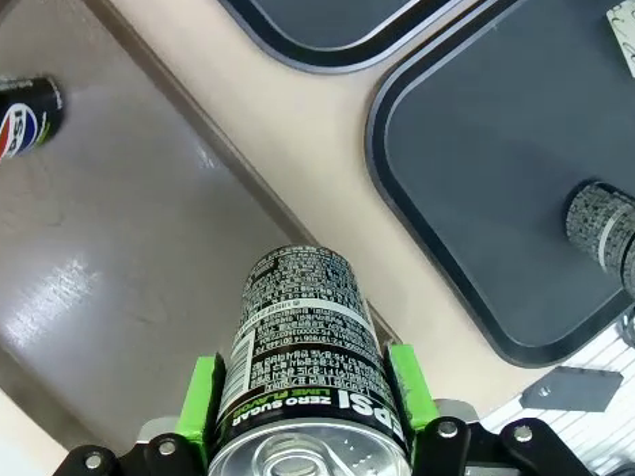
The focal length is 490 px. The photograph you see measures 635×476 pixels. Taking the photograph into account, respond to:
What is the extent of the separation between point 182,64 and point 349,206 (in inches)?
5.47

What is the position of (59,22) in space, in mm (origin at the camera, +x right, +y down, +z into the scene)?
(-163, -138, 262)

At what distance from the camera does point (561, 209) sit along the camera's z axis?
324 mm

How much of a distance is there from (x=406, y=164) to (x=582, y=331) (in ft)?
0.684

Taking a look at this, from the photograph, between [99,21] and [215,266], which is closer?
[99,21]

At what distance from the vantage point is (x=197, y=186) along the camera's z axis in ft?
1.000

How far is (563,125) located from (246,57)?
0.705 ft

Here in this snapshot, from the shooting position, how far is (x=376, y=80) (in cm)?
28.9

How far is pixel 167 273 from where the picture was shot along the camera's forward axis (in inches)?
12.83

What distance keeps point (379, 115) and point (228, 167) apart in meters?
0.099

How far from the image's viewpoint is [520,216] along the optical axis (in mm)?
324

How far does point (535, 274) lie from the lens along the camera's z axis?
341 millimetres

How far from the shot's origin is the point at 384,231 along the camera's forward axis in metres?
0.325

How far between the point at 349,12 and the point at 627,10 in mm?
187

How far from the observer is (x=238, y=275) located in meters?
0.328

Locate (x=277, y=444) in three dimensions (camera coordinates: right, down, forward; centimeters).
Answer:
(-0.8, 4.2, 9.5)

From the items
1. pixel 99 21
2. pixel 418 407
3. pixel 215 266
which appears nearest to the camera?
pixel 418 407

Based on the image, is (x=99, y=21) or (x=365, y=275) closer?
(x=99, y=21)

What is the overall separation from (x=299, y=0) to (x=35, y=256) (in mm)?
255

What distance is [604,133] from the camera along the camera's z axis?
305 millimetres

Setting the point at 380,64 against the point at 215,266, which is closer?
the point at 380,64

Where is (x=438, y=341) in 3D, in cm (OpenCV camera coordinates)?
(9.2, 7.7, 35.9)

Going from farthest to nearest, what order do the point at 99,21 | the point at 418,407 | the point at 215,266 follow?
the point at 215,266, the point at 99,21, the point at 418,407
